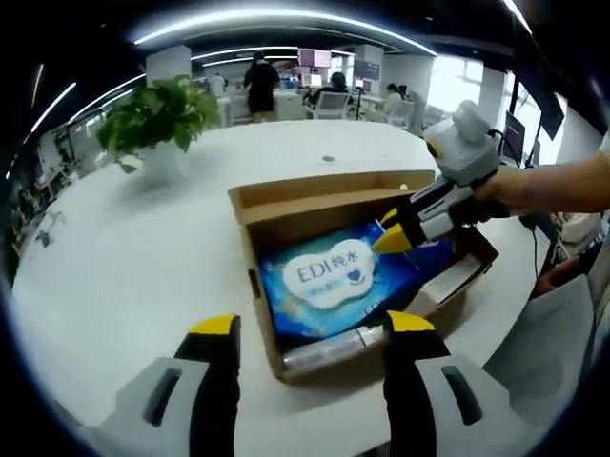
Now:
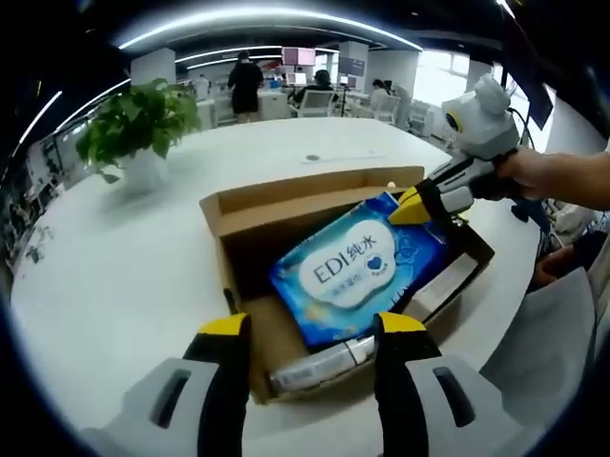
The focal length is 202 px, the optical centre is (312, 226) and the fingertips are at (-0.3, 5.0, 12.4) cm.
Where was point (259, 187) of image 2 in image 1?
[279, 183]
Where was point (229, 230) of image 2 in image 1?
[254, 219]
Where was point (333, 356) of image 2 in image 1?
[344, 342]
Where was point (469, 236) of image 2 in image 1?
[475, 237]
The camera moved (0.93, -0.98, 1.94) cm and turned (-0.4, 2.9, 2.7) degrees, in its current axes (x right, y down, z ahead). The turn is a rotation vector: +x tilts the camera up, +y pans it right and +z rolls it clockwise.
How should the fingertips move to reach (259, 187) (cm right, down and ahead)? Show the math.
Match in image 1: (279, 183)
Lens distortion: small
Without the rotation = (279, 183) rotated by (0.4, -2.9, -2.7) degrees = (266, 183)
Disparity in x = 266 − 259 = 7 px, too small to triangulate
Depth by eye ≈ 33.4 cm
Right of the camera ≈ -9.1 cm
Down from the camera ≈ -6.8 cm
From the fingertips = (right, down, depth) − fingertips = (-9.1, -6.8, 33.4) − (-0.3, 5.0, 12.4) = (-8.8, -11.8, 21.0) cm
Between the fingers? no
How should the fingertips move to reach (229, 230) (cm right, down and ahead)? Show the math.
Match in image 1: (254, 219)
Lens distortion: too large to triangulate
Depth by eye ≈ 19.1 cm
Right of the camera ≈ -8.4 cm
Down from the camera ≈ 0.4 cm
From the fingertips = (right, down, depth) − fingertips = (-8.4, 0.4, 19.1) − (-0.3, 5.0, 12.4) = (-8.1, -4.6, 6.7) cm
Between the fingers? no
